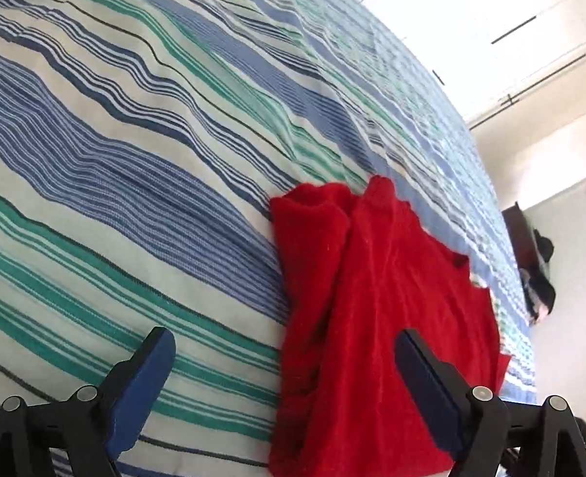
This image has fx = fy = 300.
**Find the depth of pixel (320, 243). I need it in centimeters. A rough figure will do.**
17 cm.

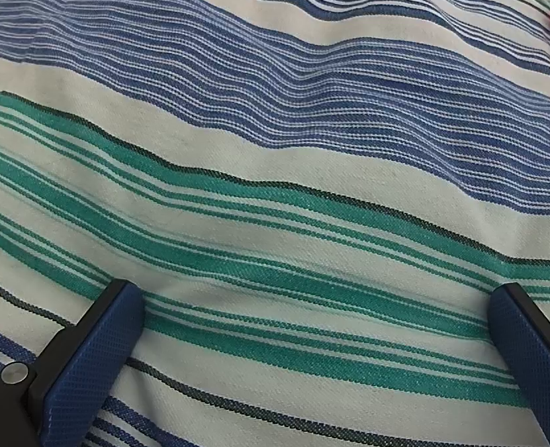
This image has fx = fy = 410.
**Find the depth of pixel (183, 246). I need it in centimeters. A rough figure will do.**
10 cm.

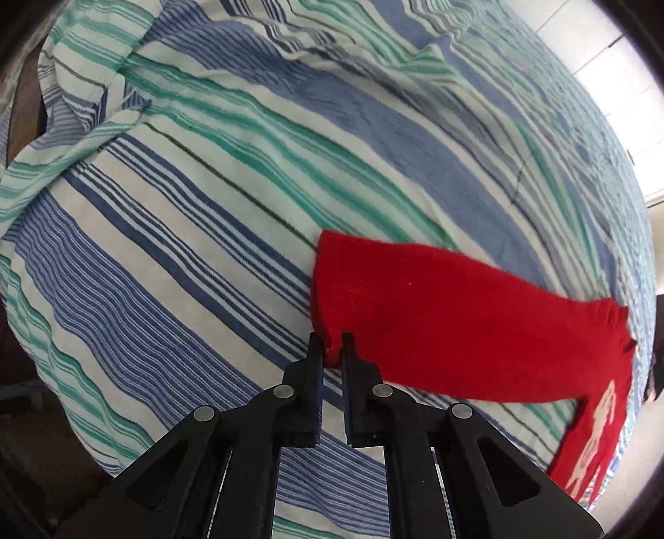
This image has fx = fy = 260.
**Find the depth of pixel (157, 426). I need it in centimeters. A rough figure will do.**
9 cm.

